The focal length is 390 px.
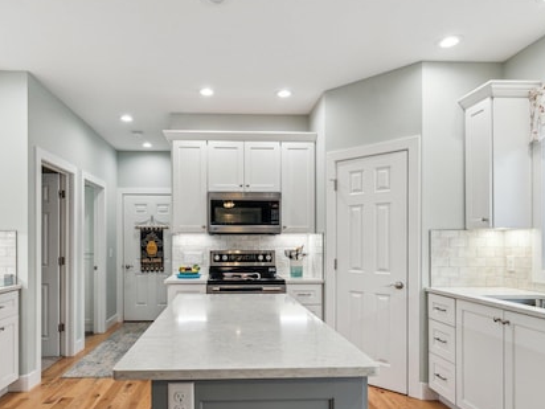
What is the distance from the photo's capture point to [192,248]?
4.46 m

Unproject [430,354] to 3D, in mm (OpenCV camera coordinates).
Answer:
(1251, 1201, 3188)

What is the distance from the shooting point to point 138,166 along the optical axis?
6086 millimetres

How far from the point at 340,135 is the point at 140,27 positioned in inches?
81.1

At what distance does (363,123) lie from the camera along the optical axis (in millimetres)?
3746

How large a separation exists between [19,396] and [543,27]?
4860mm

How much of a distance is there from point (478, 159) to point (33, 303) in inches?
151

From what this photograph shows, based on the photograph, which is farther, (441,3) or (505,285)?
(505,285)

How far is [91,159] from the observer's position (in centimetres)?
492

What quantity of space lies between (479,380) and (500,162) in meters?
1.55

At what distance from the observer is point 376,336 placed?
11.4 ft

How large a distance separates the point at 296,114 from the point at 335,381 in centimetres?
390

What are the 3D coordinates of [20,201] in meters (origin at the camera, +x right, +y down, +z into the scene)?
(-2.13, -0.02, 3.14)

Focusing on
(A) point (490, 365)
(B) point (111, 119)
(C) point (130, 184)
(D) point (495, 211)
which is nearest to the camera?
(A) point (490, 365)

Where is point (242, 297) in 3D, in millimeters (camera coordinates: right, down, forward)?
(-198, 594, 2466)

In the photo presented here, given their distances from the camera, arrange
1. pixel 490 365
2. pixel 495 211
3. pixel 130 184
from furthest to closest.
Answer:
pixel 130 184, pixel 495 211, pixel 490 365

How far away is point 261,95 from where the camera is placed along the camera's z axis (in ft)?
13.4

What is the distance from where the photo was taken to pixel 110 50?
9.76 ft

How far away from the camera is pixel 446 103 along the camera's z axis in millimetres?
3389

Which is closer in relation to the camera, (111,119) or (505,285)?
(505,285)

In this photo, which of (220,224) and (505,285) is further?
(220,224)

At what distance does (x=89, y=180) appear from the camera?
4821mm

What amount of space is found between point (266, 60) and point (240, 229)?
1724 mm
